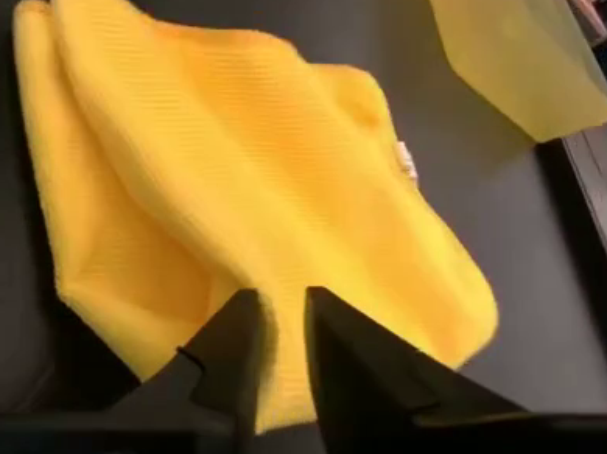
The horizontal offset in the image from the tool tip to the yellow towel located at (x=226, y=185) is 0.012 meters to the left.
